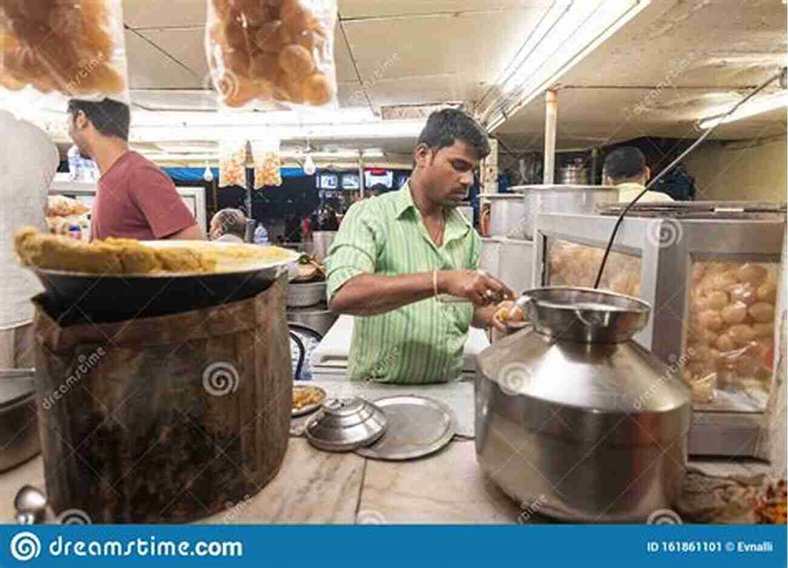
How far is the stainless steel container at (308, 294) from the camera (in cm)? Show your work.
Opposite edges: (286, 296), (326, 293)
Real size: about 25.6 cm
Apparent size = sqrt((326 - 286)^2 + (296 - 293)^2) = 40 px
Focal length: about 480 px
Distance from the camera = focal length * real size / apparent size = 480 * 25.6 / 40 = 307.2 cm
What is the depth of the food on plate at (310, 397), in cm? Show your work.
Opposite edges: (292, 397), (325, 397)
Real size: about 7.3 cm
Apparent size = 325 - 292 = 33 px
Distance from the camera = focal length * real size / apparent size = 480 * 7.3 / 33 = 106.2 cm
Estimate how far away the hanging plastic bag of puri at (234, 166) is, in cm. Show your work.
Opposite edges: (233, 140), (232, 186)
Real size: about 26.9 cm
Apparent size = sqrt((233 - 232)^2 + (186 - 140)^2) = 46 px
Distance from the camera = focal length * real size / apparent size = 480 * 26.9 / 46 = 280.7 cm
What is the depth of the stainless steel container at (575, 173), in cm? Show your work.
Opposite edges: (558, 173), (589, 173)
Real size: about 33.6 cm
Apparent size = 589 - 558 = 31 px
Distance from the camera = focal length * real size / apparent size = 480 * 33.6 / 31 = 520.3 cm
